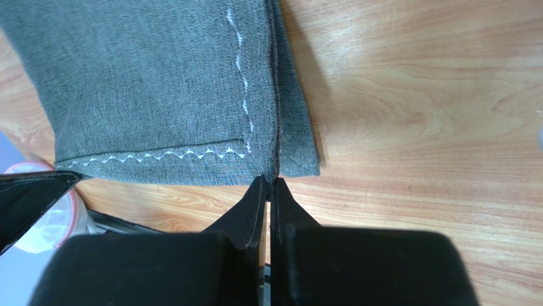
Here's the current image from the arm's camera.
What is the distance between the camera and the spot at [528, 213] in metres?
Around 0.136 meters.
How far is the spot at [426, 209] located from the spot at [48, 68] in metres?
Around 0.331 meters.
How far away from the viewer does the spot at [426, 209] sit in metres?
Around 0.163 meters.
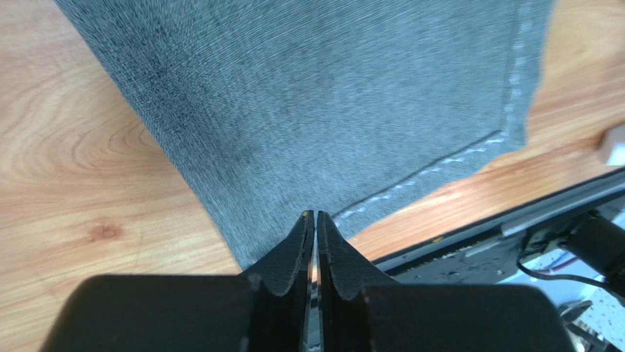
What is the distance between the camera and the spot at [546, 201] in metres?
Around 0.380 meters.
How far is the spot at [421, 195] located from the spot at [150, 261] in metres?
Around 0.203 meters.
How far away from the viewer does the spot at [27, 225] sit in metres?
Around 0.157 meters.
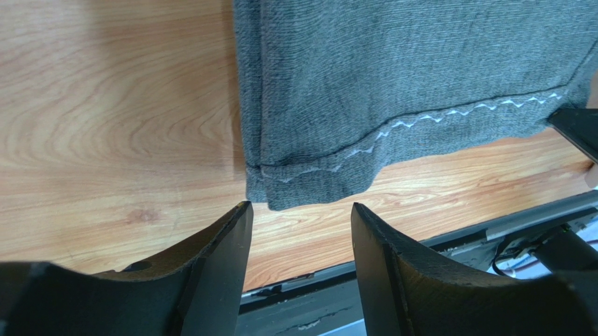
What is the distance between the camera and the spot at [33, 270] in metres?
Around 0.033 meters.
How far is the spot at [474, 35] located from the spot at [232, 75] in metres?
Around 0.127 meters.
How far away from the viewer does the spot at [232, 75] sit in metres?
Around 0.130 meters.
